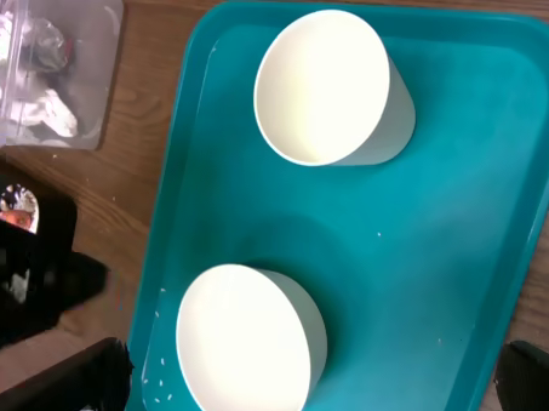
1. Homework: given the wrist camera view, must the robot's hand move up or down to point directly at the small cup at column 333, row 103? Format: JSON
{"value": "up"}
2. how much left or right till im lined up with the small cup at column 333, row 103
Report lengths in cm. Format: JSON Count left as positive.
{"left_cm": -0.9}
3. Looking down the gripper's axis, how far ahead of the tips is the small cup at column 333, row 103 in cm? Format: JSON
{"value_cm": 12.8}
